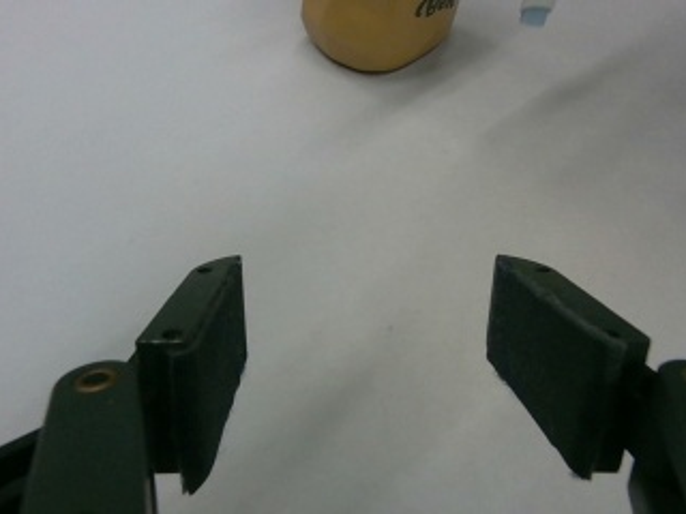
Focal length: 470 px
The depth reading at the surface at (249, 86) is 23 cm.
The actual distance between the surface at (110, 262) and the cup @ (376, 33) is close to 16 cm.
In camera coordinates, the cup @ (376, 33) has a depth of 22 cm.
